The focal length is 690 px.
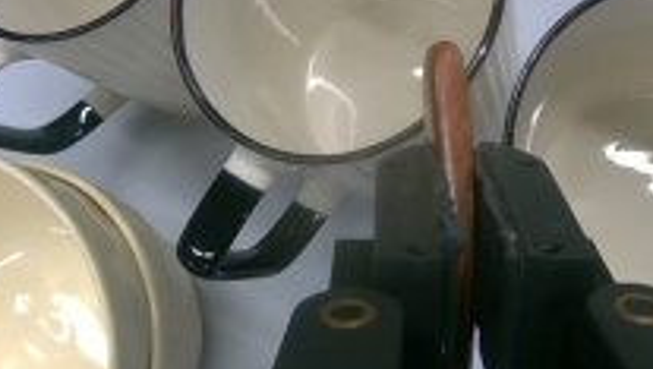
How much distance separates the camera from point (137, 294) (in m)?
0.204

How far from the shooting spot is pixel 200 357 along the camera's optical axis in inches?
10.63

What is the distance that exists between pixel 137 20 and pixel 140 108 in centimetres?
10.5

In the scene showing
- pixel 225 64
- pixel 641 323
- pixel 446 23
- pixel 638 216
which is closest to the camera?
pixel 641 323

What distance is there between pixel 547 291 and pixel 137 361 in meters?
0.147

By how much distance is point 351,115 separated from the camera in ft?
0.837

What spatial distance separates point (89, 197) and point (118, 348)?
5.5cm

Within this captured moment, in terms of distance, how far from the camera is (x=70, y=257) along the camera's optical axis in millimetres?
249

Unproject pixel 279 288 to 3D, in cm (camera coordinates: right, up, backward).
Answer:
(-1.7, -3.9, -26.5)

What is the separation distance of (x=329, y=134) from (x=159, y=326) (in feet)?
0.298

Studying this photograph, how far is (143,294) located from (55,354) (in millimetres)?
64

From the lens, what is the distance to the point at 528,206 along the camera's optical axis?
0.087 metres

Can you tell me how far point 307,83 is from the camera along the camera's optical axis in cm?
25.9

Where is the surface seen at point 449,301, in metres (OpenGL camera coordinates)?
(0.015, -0.014, -0.080)

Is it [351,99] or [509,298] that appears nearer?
[509,298]

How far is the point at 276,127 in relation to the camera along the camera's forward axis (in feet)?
0.715

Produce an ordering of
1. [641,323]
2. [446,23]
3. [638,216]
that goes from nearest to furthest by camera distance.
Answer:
[641,323] → [638,216] → [446,23]

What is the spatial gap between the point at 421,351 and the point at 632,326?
0.024 m

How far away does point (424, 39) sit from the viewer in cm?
25.2

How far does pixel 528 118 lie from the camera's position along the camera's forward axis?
16.9cm

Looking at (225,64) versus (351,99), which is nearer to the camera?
(225,64)

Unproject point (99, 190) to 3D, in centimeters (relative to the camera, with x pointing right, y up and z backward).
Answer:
(-7.0, -0.2, -22.0)

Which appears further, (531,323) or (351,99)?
(351,99)
